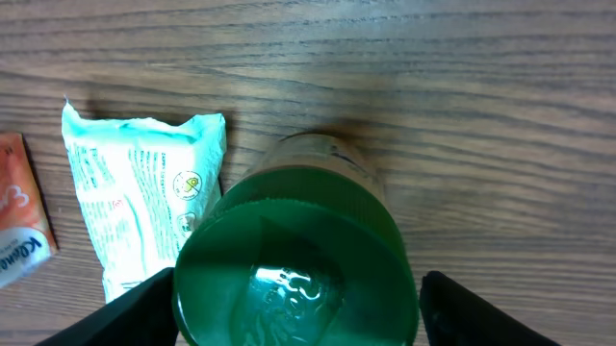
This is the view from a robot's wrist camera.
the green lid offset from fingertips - Left by 0.011m, then up by 0.017m, then back by 0.009m.
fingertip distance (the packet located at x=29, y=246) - 0.173m.
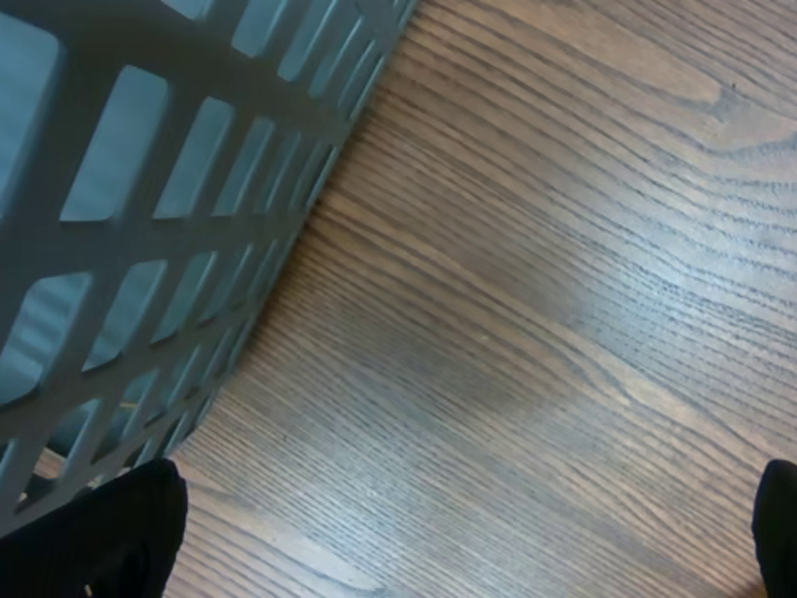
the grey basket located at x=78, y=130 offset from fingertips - Left by 0.054m, then up by 0.061m, then forward by 0.008m.
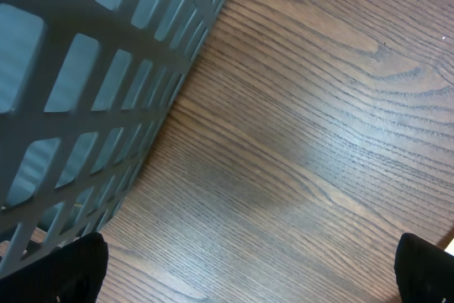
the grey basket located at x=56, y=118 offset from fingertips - Left by 0.062m, then up by 0.043m, then forward by 0.015m.
